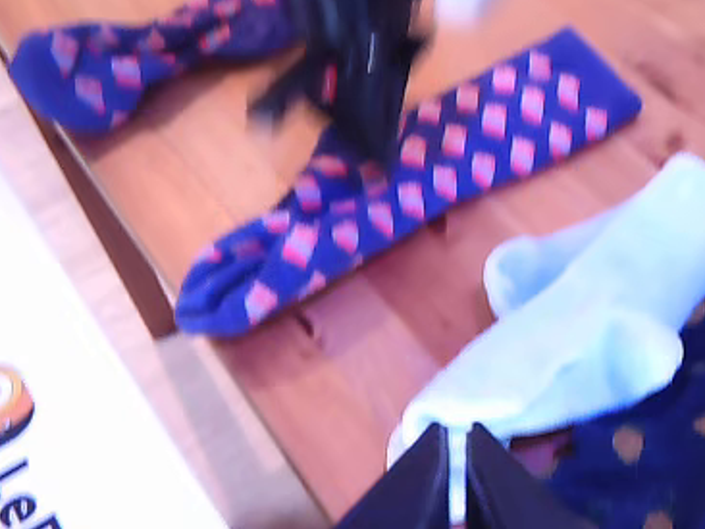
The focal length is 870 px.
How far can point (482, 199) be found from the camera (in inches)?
19.78

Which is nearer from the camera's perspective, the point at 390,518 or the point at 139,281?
the point at 390,518

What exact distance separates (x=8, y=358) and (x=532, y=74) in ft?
1.103

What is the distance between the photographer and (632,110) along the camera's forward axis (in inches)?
20.48

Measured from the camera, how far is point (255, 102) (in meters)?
0.397

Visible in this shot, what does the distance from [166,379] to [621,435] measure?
105.9cm

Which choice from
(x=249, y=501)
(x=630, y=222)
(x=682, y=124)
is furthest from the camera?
(x=249, y=501)

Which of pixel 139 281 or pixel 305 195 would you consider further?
pixel 139 281

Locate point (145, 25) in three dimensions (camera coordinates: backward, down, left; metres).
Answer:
(-0.558, -0.148, 0.127)

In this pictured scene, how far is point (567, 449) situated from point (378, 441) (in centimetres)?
9.0

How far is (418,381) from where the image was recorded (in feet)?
1.430

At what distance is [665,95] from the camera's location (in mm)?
541

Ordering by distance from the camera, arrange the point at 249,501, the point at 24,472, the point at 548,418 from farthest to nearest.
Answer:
1. the point at 249,501
2. the point at 24,472
3. the point at 548,418

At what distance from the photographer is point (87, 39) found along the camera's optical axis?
54.2cm

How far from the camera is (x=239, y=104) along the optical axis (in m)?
0.565

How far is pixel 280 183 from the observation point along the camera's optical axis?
0.522 m

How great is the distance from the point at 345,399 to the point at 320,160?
0.140 meters

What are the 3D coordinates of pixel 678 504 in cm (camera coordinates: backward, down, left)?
(-35.5, 10.1, -13.7)

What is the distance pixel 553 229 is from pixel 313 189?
0.450 ft

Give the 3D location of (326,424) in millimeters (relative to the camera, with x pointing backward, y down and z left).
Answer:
(-428, 78, 12)

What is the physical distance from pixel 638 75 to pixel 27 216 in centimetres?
38.0

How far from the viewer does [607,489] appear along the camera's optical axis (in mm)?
356

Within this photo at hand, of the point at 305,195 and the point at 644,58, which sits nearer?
the point at 305,195
